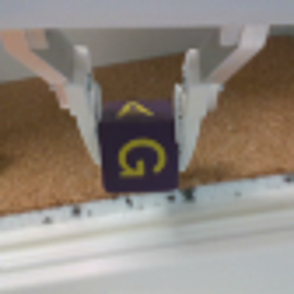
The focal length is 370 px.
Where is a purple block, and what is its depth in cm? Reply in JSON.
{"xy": [138, 152], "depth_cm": 18.5}
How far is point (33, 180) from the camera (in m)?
0.241
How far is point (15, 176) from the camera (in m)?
0.250
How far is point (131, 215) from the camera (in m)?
0.215
